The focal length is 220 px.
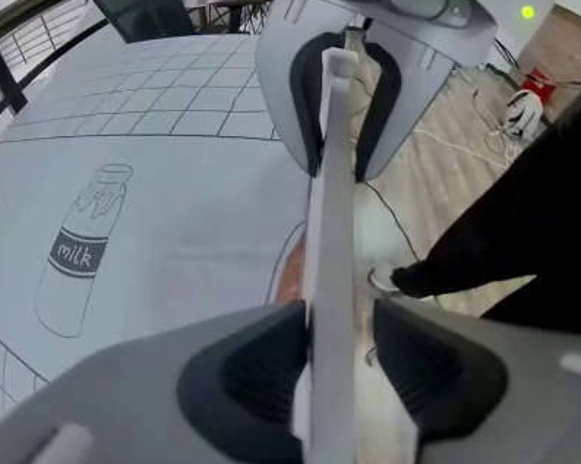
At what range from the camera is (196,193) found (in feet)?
0.747

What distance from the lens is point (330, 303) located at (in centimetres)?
10.3

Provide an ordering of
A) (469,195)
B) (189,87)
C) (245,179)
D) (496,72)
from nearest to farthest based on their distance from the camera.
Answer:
(245,179) < (189,87) < (469,195) < (496,72)

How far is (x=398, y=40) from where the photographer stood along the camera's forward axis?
6.6cm

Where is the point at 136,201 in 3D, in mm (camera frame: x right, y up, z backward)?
(-171, 28, -227)

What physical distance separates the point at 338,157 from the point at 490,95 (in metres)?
2.998

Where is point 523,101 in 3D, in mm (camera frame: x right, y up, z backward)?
(2167, 1161, -1117)

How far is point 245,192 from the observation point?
226 mm

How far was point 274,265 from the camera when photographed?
19.5 centimetres

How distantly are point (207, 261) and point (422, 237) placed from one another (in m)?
1.059

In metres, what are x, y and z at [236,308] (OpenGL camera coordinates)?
(-0.044, -0.062, -0.181)

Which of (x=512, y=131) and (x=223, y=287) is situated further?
(x=512, y=131)

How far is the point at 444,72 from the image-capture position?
0.069 m

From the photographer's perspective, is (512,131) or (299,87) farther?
(512,131)

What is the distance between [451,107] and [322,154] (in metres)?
2.150

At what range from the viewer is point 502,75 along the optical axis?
1.766m

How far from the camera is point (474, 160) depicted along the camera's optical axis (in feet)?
3.785

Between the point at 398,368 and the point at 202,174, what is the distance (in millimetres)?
242

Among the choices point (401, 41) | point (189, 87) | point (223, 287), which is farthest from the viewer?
point (189, 87)

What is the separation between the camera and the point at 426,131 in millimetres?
1277

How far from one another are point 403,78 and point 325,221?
0.271ft

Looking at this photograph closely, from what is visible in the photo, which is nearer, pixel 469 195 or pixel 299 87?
pixel 299 87

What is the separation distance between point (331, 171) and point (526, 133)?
258.2cm
